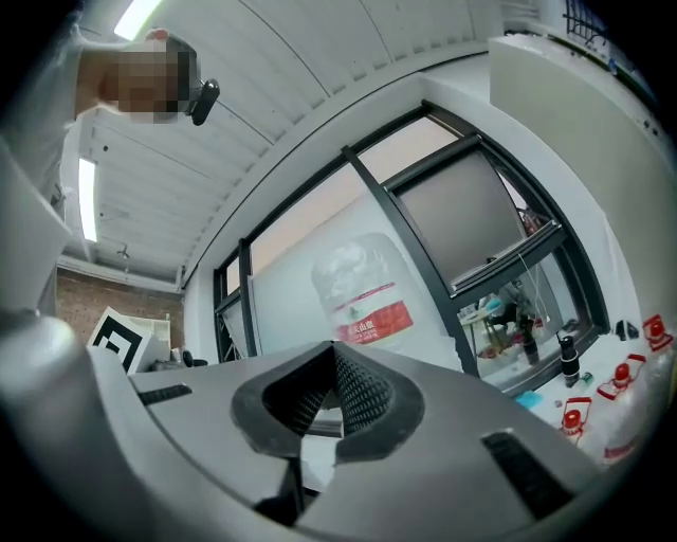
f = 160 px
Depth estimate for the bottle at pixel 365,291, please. It's roughly 13.1 inches from the lens.
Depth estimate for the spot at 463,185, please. It's roughly 32.1 inches from the lens.
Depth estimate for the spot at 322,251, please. It's roughly 49.9 inches from the lens.
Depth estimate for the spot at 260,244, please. It's roughly 72.5 inches from the lens.
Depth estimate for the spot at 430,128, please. It's roughly 39.2 inches from the lens.
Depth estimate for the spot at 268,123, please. It's roughly 44.4 inches from the lens.
